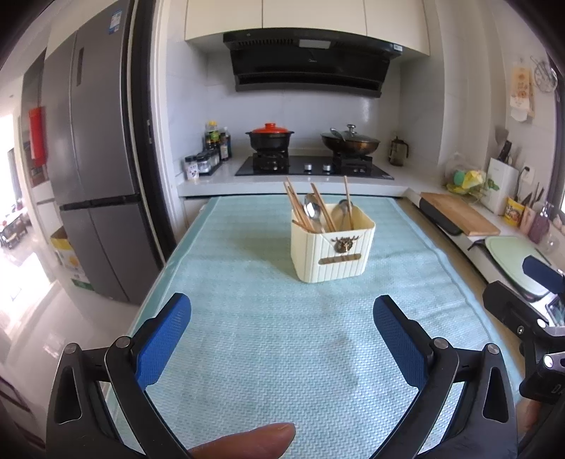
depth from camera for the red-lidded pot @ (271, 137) About 98.4 centimetres from the camera.
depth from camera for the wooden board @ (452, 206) About 62.6 centimetres from the camera.
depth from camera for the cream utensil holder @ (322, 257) About 42.1 centimetres from the camera.
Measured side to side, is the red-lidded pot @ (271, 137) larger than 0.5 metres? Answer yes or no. No
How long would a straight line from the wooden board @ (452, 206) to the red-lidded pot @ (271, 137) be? approx 85.2 centimetres
